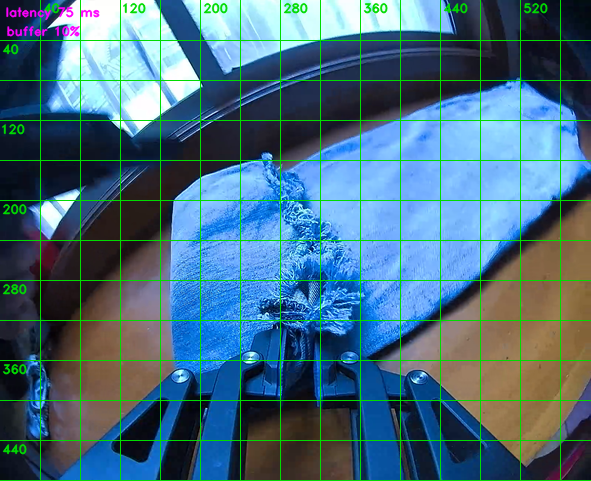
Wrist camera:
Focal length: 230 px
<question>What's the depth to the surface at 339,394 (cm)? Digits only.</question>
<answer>6.0</answer>
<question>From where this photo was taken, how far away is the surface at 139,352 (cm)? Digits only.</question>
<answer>14.8</answer>
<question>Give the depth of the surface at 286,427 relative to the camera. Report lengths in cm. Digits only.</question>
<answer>9.4</answer>
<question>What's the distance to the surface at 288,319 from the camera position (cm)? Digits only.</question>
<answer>9.1</answer>
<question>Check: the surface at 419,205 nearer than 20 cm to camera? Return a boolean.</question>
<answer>true</answer>
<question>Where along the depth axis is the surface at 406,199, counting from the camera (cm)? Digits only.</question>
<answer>14.6</answer>
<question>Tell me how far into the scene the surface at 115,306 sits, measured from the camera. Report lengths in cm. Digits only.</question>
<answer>20.1</answer>
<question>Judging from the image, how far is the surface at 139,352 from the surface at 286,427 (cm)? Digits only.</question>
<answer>14.1</answer>
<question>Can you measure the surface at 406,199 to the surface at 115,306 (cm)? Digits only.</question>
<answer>31.5</answer>
